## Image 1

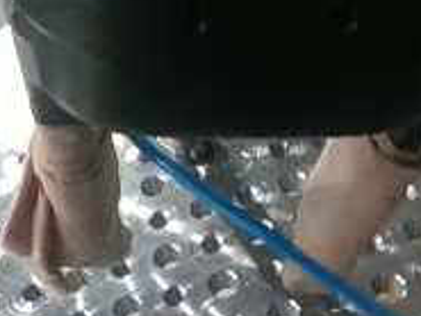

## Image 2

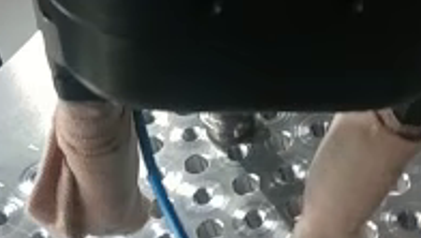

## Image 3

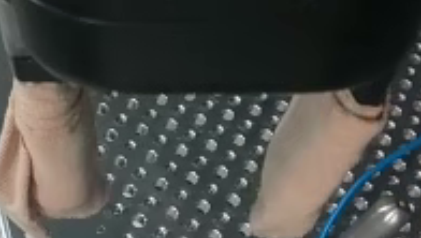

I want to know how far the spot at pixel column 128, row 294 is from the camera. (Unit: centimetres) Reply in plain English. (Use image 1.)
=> From where the picture was taken, the spot at pixel column 128, row 294 is about 19.7 cm away.
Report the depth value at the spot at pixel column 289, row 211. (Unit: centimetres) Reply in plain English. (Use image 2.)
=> Relative to the camera, the spot at pixel column 289, row 211 sits at a depth of 19.7 cm.
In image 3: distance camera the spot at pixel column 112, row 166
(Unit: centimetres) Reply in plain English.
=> The spot at pixel column 112, row 166 appears at a camera distance of 38.5 cm.
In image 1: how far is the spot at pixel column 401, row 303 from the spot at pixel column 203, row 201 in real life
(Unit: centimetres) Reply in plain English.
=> Taking depth into account, the spot at pixel column 203, row 201 and the spot at pixel column 401, row 303 are 6.6 cm apart.
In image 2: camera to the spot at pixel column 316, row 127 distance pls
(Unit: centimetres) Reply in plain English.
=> The depth of the spot at pixel column 316, row 127 is 21.7 cm.
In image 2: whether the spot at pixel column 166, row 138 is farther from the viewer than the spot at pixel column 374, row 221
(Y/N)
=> Y
